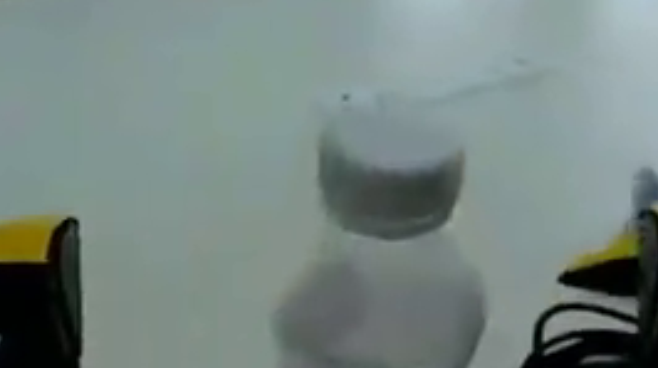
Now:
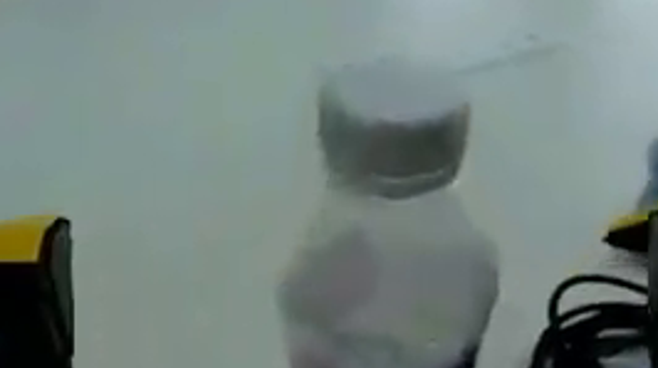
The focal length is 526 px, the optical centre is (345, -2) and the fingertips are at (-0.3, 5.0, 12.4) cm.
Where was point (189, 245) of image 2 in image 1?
[181, 259]
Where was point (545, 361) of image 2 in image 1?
out of view
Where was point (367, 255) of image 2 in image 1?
[357, 282]
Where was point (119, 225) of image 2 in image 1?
[120, 233]
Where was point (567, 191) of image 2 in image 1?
[556, 217]
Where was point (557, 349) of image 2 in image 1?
out of view
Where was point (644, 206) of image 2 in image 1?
[630, 235]
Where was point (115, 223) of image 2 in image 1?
[115, 230]
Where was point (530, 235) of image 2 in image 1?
[518, 261]
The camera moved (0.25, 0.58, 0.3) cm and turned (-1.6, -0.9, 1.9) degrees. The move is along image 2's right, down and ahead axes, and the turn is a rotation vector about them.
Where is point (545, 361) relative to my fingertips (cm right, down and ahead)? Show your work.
Same point in image 1: out of view, so can't triangulate
Estimated depth: about 17.2 cm
Right of the camera: about 8.5 cm
Down from the camera: about 15.4 cm
From the fingertips = (right, down, depth) - fingertips = (8.5, 15.4, 17.2) - (-0.3, 5.0, 12.4) = (8.8, 10.4, 4.8) cm
Is that point where the fingertips would close? no
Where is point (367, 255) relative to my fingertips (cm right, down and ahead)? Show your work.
Same point in image 1: (357, 282)
Lens distortion: too large to triangulate
Estimated depth: about 10.6 cm
Right of the camera: about 0.5 cm
Down from the camera: about 5.7 cm
From the fingertips = (right, down, depth) - fingertips = (0.5, 5.7, 10.6) - (-0.3, 5.0, 12.4) = (0.8, 0.7, -1.8) cm
Is that point where the fingertips would close? yes
